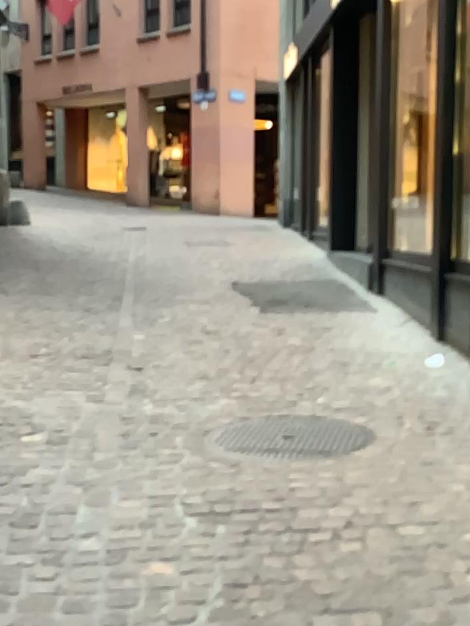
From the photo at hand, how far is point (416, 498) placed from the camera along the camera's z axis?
3.72 meters

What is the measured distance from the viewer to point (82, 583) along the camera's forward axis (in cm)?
304

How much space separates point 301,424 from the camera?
4.68 m

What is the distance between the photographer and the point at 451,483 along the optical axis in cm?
386

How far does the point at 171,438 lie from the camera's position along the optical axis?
4494 mm

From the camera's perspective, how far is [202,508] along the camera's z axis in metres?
3.67
